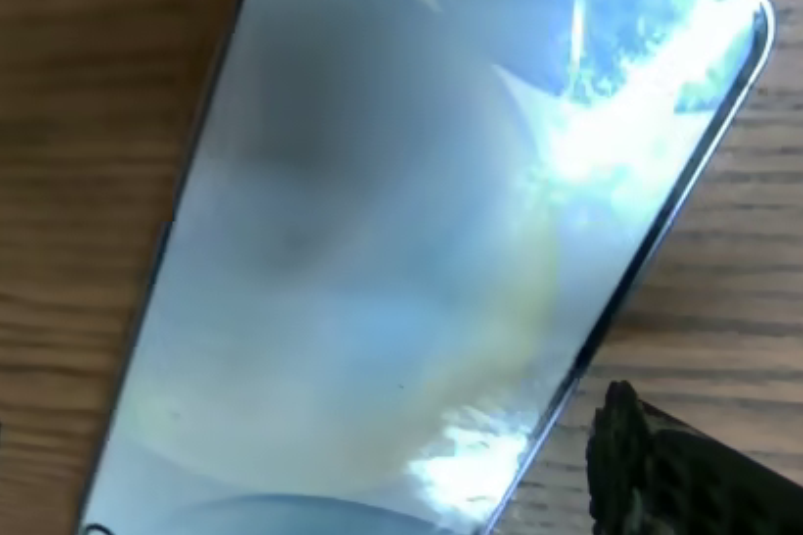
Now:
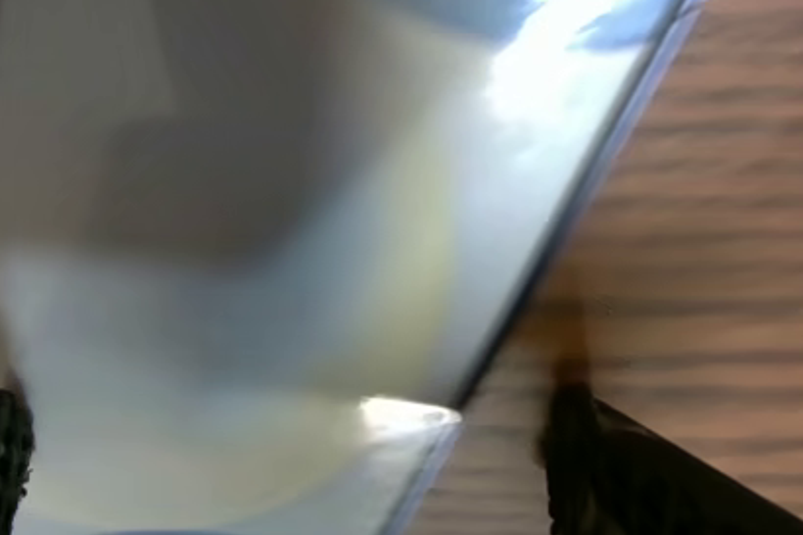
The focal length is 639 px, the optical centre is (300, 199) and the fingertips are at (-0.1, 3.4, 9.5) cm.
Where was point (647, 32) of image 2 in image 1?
[723, 98]
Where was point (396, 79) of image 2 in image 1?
[515, 126]
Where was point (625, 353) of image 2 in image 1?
[695, 365]
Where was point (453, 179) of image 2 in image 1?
[559, 210]
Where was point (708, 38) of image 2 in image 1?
[770, 105]
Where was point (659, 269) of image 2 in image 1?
[730, 293]
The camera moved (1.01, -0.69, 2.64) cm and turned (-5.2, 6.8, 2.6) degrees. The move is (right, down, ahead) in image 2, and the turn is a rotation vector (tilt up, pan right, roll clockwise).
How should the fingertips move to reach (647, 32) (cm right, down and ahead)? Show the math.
In image 1: (723, 98)
Lens distortion: small
Without the rotation = (723, 98) rotated by (5.2, -6.8, -2.6) degrees = (622, 30)
Shift in x = 622 - 647 = -25 px
Pixels from centre = 622 - 300 = 322 px
Depth = (focal length * move right - pixels from centre * move ahead) / shift = (639 * 1.01 - 322 * 2.64) / (-25) = (645.39 - 850.08) / (-25) = -204.69 / (-25) = 8.2 cm
Right of the camera = (x - centre x) * depth / focal length = (647 - 300) * 8.2 / 639 = 4.5 cm
Down from the camera = (y - centre y) * depth / focal length = (32 - 199) * 8.2 / 639 = -2.1 cm
From the fingertips = (right, down, depth) - fingertips = (4.5, -2.1, 8.2) - (-0.1, 3.4, 9.5) = (4.6, -5.5, -1.3) cm
Would the fingertips close on that exact spot? no
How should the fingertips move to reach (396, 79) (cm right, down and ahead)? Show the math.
In image 1: (515, 126)
Lens distortion: small
Without the rotation = (515, 126) rotated by (5.2, -6.8, -2.6) degrees = (431, 62)
Shift in x = 431 - 396 = 35 px
Pixels from centre = 431 - 300 = 131 px
Depth = (focal length * move right - pixels from centre * move ahead) / shift = (639 * 1.01 - 131 * 2.64) / 35 = (645.39 - 345.84) / 35 = 299.55 / 35 = 8.6 cm
Right of the camera = (x - centre x) * depth / focal length = (396 - 300) * 8.6 / 639 = 1.3 cm
Down from the camera = (y - centre y) * depth / focal length = (79 - 199) * 8.6 / 639 = -1.6 cm
From the fingertips = (right, down, depth) - fingertips = (1.3, -1.6, 8.6) - (-0.1, 3.4, 9.5) = (1.4, -5.0, -0.9) cm
Would the fingertips close on that exact spot? no
